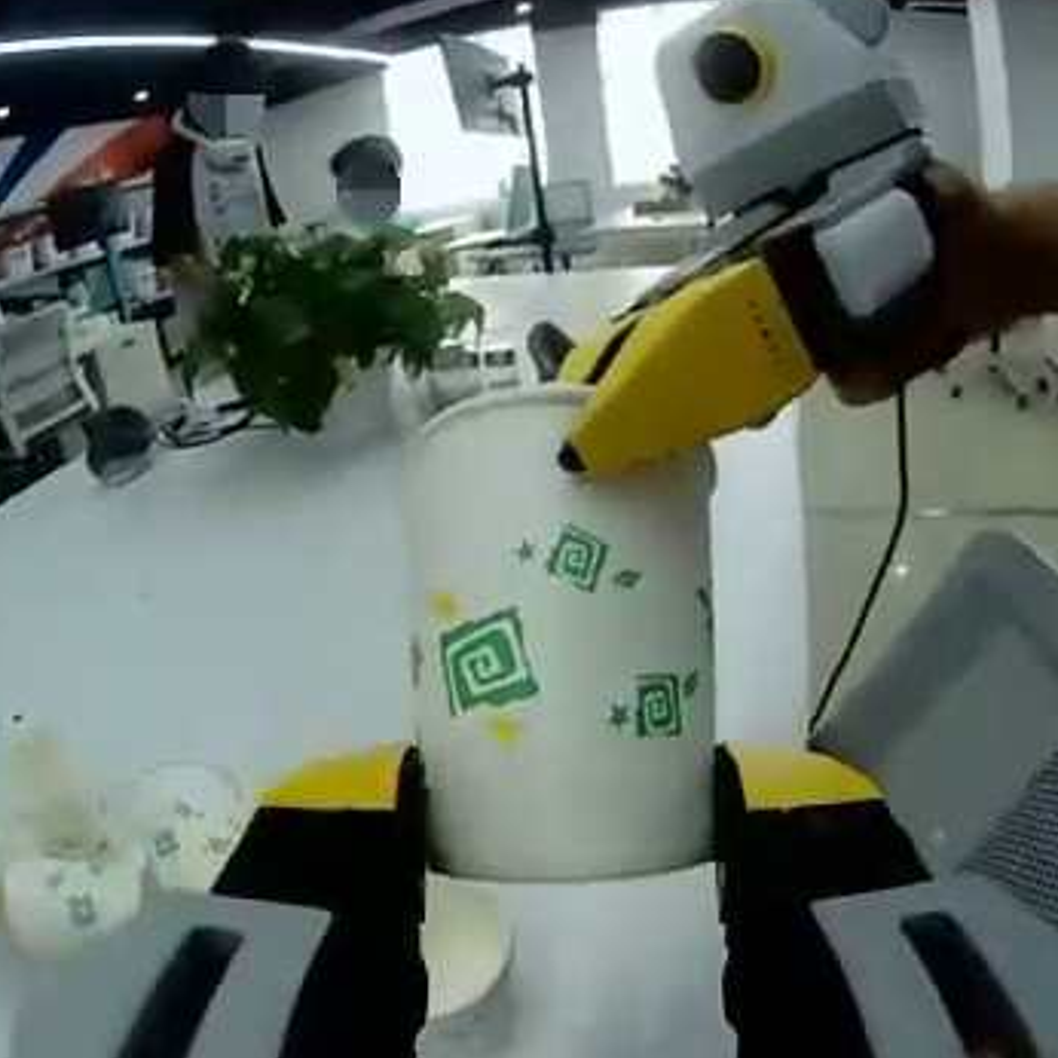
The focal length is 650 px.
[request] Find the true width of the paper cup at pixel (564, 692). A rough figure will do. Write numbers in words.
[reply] Fifty-two millimetres.
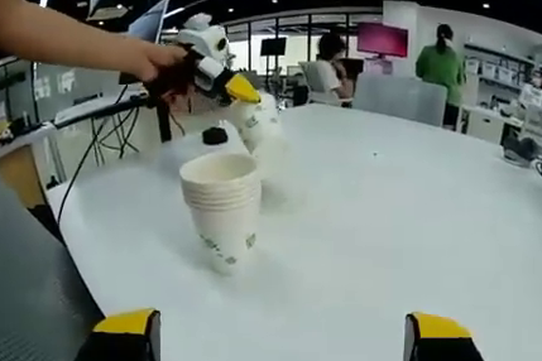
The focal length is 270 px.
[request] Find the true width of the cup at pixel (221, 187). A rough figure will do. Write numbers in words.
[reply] Sixty-one millimetres.
